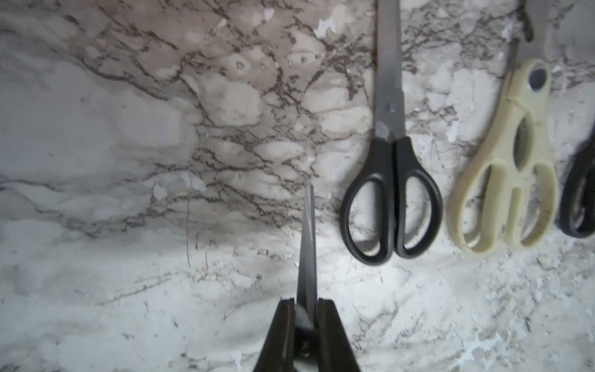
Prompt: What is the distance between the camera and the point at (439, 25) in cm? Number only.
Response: 12.7

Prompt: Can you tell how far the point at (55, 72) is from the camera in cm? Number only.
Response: 10.1

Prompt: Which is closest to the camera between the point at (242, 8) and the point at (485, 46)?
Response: point at (242, 8)

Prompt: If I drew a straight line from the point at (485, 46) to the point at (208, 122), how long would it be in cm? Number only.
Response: 17.5

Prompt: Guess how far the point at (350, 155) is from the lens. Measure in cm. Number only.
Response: 13.1

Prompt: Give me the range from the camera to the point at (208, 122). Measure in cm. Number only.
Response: 11.5

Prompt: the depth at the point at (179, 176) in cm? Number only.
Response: 11.8

